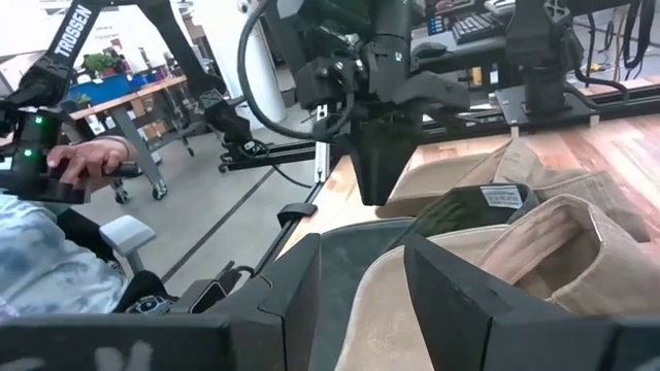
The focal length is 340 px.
Does the camera see the point at (310, 53) at a greater distance than the point at (195, 137)?
no
Does the camera see the point at (118, 127) at a greater distance than the point at (452, 51)?
yes
Does the camera see the point at (143, 222) at a greater distance than the point at (167, 242)?
yes
Along the viewing direction, how far away is the point at (332, 92)? Tell me briefly.
Roughly 0.31m.
Now find how far the point at (310, 53) is from the point at (143, 222). Tell me briefly.
Estimated: 3.10m.
Calculate the distance from the point at (118, 127) to the point at (332, 92). Tell me briefly.
roughly 3.53m
How far apart are the point at (195, 137) and the point at (452, 51) in real space, point to point? Tell me briefly.
I'd say 4.92m.
